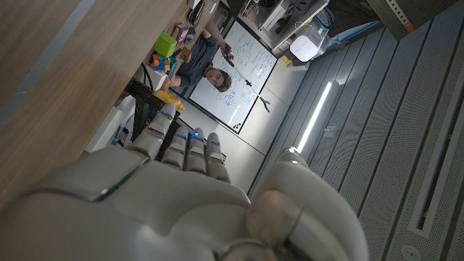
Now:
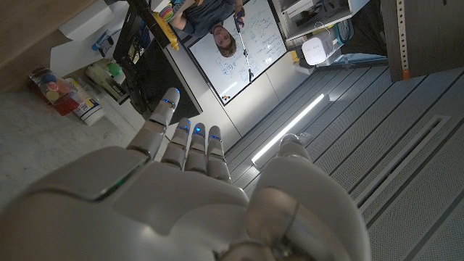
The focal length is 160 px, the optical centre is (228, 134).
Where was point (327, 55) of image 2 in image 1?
[318, 46]
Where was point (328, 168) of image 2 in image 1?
[373, 156]
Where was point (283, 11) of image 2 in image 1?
[260, 28]
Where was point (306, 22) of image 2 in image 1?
[284, 27]
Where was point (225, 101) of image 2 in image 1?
[237, 129]
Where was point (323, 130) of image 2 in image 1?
[347, 117]
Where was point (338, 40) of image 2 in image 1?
[322, 28]
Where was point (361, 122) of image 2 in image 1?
[385, 93]
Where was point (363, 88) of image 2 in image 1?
[369, 59]
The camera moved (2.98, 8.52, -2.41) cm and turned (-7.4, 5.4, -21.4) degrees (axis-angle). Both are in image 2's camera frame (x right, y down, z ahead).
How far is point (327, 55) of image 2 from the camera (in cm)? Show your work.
Same point in image 1: (318, 46)
Lens distortion: small, but non-square pixels can throw off triangulation
Depth ≈ 184.4 cm
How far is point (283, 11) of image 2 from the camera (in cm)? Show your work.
Same point in image 1: (260, 28)
Lens distortion: small, but non-square pixels can throw off triangulation
Depth ≈ 201.2 cm
